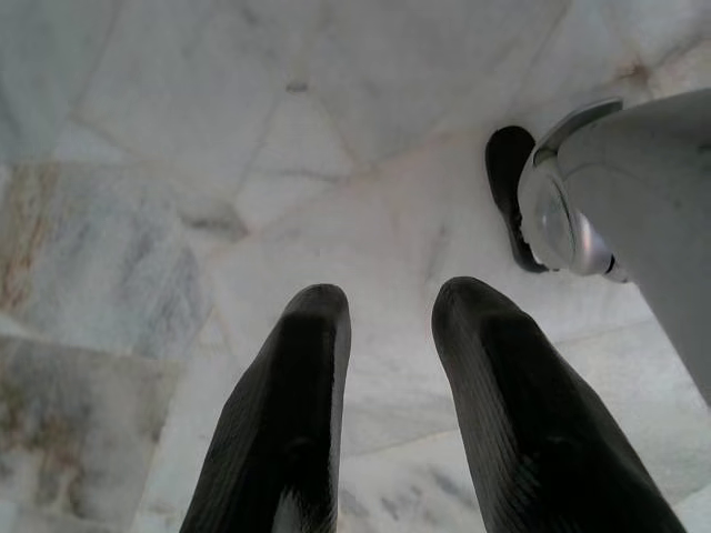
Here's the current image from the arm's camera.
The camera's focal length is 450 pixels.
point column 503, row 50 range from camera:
61.8cm
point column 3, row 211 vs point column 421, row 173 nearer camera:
Point column 421, row 173
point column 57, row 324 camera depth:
83.6cm
